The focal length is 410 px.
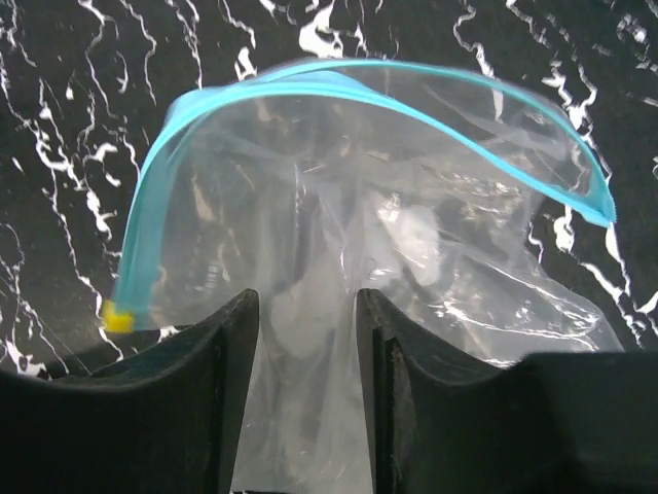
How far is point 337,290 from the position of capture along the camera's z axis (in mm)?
244

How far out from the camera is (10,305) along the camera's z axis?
0.266 m

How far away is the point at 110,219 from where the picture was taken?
264 millimetres

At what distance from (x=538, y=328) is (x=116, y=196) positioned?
0.278 m

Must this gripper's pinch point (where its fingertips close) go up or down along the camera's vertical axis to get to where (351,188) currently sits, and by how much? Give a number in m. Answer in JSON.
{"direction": "up", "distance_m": 0.054}

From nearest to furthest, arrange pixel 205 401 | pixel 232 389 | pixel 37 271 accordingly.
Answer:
pixel 205 401 → pixel 232 389 → pixel 37 271

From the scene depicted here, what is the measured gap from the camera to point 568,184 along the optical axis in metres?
0.242

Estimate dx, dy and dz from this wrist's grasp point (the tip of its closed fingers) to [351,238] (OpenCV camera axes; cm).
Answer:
(2.1, -2.4, 9.6)

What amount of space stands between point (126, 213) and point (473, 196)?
0.221m

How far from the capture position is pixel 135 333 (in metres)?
0.260

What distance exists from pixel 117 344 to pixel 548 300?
270 mm

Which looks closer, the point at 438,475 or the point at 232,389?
the point at 438,475

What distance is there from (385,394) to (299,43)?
232 millimetres

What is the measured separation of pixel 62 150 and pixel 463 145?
261 mm

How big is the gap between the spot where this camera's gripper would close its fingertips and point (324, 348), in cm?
10.2

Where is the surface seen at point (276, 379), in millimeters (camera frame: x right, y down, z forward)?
(-32, 77, 244)

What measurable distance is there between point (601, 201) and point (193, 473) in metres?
0.260

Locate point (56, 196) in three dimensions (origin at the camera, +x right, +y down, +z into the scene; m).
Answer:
(-0.183, -0.037, 0.268)

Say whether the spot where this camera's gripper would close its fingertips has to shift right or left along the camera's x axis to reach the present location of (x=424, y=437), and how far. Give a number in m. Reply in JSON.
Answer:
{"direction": "right", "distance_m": 0.025}

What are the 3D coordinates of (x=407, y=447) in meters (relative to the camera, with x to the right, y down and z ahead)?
(0.016, 0.041, 0.085)

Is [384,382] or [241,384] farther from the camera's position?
[241,384]

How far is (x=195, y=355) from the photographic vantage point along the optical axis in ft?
0.279

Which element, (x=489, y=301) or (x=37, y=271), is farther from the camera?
(x=37, y=271)

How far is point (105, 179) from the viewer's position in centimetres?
26.6

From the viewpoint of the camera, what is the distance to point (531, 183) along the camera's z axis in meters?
0.241

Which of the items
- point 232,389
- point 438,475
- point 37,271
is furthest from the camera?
point 37,271

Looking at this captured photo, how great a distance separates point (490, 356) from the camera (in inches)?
9.31
